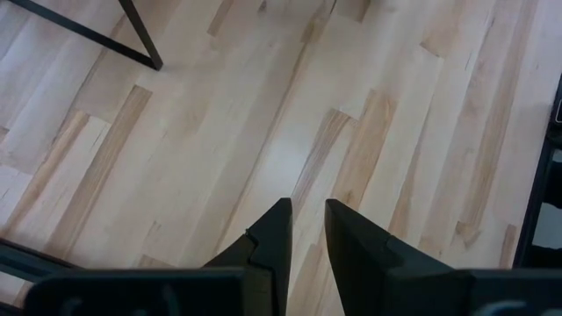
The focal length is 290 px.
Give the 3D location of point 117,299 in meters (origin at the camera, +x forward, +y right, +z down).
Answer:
(0.036, -0.021, 0.018)

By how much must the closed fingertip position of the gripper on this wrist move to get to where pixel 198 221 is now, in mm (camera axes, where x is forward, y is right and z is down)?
(206, -105, 48)

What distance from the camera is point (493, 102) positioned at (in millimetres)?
420

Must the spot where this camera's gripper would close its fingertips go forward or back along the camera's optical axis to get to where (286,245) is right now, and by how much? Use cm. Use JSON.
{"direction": "back", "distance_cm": 3.7}

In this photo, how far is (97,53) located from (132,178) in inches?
5.96

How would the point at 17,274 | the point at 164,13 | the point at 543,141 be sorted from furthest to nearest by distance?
1. the point at 543,141
2. the point at 164,13
3. the point at 17,274

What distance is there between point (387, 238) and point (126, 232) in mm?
303

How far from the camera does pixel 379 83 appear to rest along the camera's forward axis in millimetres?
388

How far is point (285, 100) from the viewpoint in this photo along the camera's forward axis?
35.8 cm

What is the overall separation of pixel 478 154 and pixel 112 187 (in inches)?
18.54

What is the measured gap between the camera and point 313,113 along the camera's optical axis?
1.188 ft

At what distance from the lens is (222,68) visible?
0.35m

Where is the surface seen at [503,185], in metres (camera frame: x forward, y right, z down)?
(0.399, 0.313, 0.035)

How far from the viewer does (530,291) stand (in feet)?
0.12

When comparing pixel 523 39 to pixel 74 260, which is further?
pixel 523 39

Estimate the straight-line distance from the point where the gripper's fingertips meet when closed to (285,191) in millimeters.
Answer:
231

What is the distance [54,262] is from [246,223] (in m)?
0.19

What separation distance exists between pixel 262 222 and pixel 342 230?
0.076ft

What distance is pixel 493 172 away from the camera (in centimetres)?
39.9

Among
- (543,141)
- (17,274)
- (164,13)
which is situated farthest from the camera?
(543,141)

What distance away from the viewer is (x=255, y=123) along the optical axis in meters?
0.34

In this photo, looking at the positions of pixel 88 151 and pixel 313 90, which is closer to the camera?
pixel 88 151

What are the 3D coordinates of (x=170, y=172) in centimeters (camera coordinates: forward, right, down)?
(31.8, -12.6, 1.3)

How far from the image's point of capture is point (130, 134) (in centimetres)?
31.6

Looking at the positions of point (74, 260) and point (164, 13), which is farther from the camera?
point (164, 13)

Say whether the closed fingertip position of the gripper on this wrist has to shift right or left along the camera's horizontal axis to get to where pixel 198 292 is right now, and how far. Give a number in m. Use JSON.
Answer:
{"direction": "left", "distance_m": 0.021}

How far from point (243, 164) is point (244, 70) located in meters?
0.12
